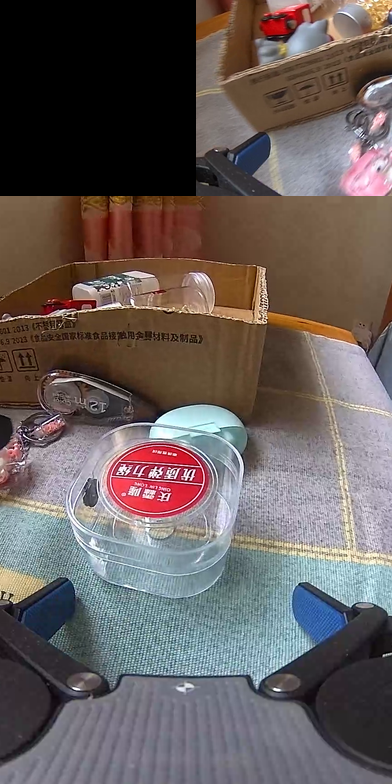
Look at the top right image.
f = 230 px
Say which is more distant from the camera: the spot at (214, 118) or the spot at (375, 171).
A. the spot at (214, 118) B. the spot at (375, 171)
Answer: A.
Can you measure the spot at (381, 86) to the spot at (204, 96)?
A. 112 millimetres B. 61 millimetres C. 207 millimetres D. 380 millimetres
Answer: C.
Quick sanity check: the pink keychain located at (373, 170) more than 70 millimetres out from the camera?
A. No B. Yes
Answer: B.
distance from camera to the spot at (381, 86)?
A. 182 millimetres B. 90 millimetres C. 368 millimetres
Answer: A.
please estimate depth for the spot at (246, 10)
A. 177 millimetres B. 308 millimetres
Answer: B.
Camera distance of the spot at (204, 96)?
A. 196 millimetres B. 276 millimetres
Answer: B.
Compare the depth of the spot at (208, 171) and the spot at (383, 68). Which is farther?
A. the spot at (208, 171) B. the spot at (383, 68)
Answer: B.
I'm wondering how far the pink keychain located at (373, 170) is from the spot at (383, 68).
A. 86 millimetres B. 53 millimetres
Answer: A.
